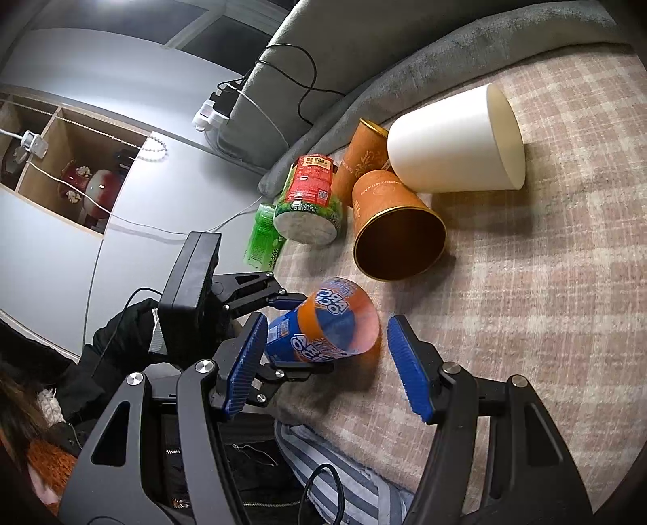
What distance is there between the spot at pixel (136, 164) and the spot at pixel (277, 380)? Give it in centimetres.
Roughly 61.5 cm.
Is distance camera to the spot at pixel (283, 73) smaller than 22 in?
Yes.
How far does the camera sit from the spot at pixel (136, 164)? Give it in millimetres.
Around 466 mm.
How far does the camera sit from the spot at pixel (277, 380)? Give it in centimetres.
I'd say 20.9 cm.
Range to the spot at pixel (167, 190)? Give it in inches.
Depth: 20.4 in.
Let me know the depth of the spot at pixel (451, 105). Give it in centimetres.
That's 12.1 cm.
